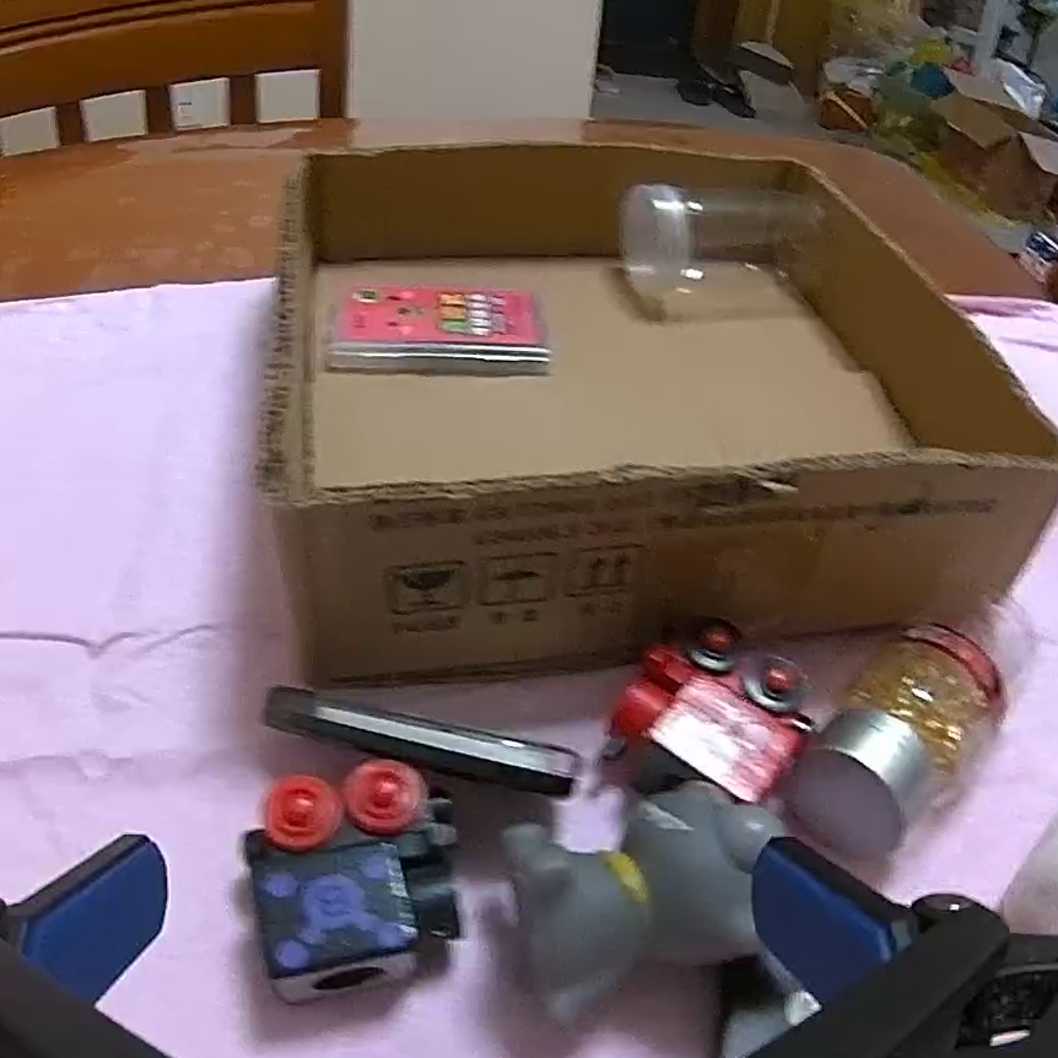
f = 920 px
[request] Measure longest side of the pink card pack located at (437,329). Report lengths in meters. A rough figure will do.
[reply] Approx. 0.09 m.
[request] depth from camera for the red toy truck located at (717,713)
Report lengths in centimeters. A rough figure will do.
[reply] Approx. 24 cm.
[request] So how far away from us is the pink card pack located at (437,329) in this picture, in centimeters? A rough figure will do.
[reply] Approx. 35 cm.
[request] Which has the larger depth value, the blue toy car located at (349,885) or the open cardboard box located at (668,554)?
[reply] The open cardboard box.
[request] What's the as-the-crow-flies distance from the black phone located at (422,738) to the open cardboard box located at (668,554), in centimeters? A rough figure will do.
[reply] Approx. 8 cm.
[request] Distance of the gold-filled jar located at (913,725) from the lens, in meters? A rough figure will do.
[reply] Approx. 0.22 m.
